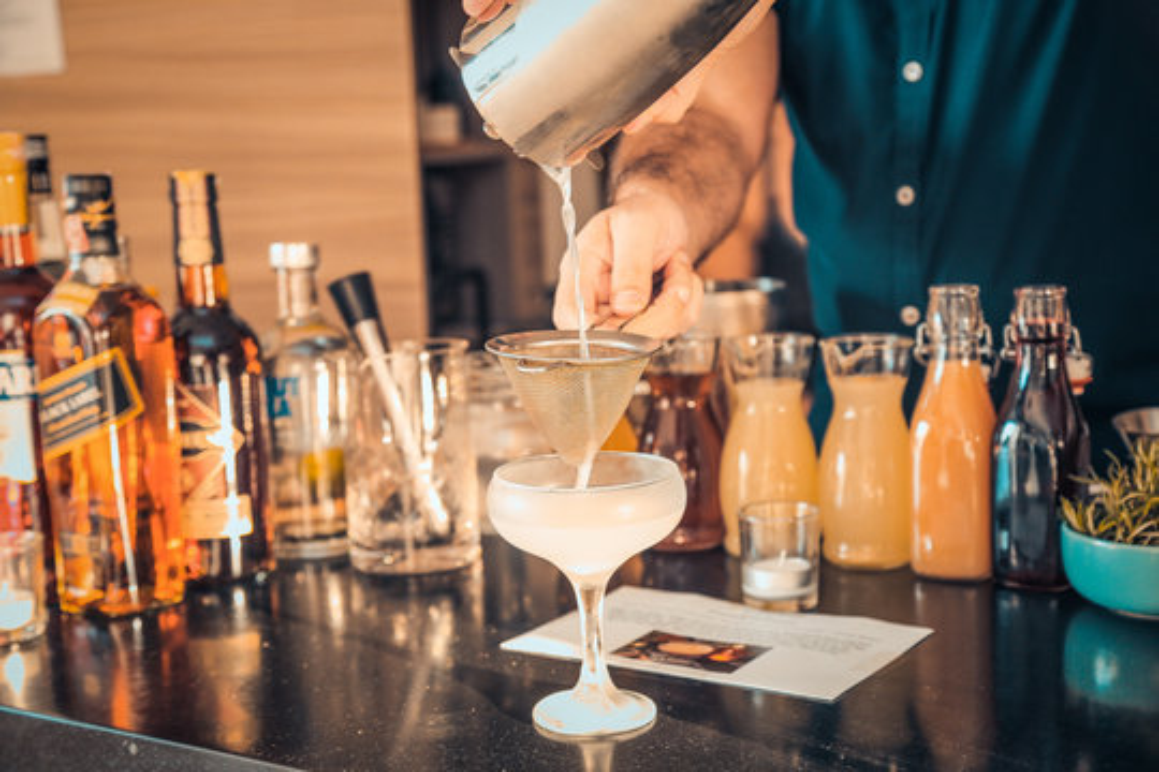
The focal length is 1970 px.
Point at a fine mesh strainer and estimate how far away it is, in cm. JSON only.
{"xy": [574, 382], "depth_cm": 105.1}
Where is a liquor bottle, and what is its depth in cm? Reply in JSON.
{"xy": [108, 423], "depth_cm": 123.7}
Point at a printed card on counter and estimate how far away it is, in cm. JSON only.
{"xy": [730, 644], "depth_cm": 111.8}
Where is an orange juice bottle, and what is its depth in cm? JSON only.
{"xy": [951, 442], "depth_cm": 122.0}
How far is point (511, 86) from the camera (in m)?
1.05
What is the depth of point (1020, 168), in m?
1.56
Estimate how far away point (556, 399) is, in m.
1.06
